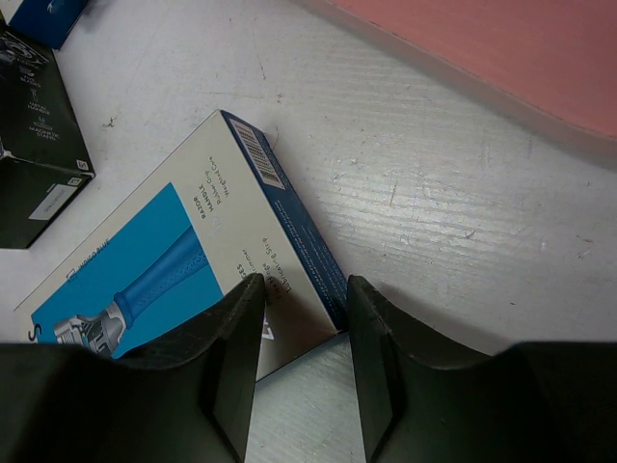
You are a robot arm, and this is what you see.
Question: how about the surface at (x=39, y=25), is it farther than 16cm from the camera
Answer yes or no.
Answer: Yes

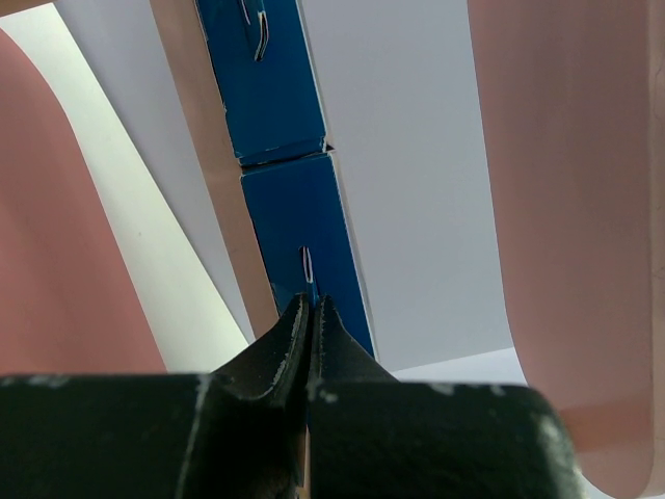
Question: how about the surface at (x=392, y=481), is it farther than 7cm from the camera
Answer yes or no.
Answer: No

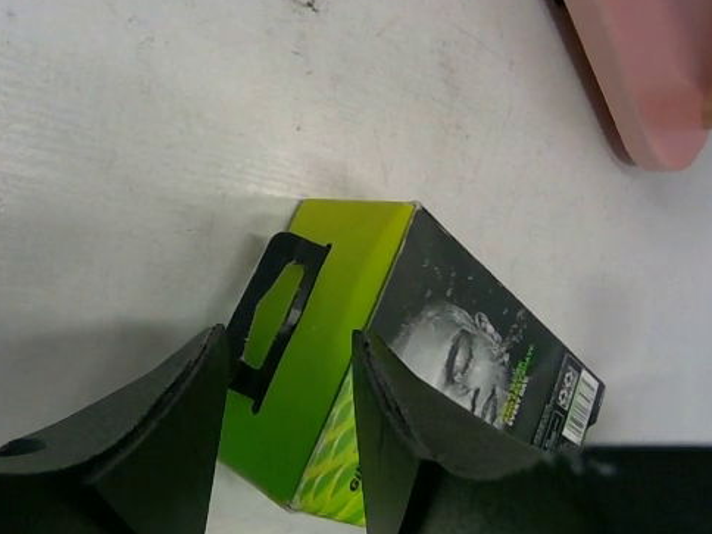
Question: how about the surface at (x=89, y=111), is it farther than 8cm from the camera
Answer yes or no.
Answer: Yes

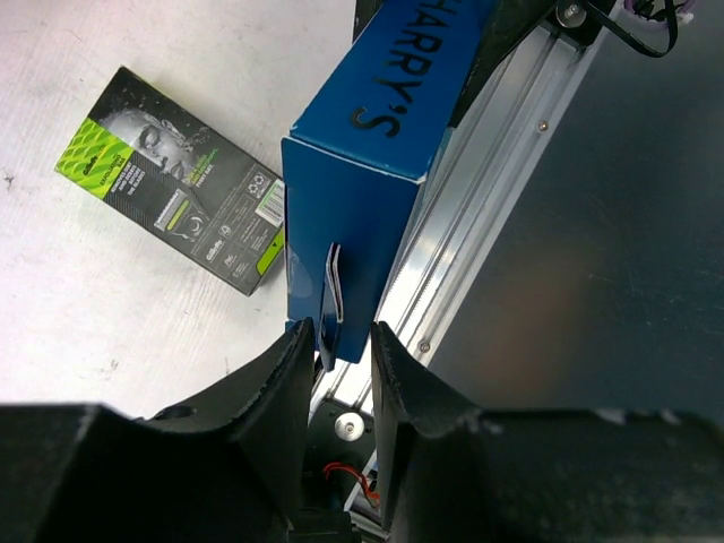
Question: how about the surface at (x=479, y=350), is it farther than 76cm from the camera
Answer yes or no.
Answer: No

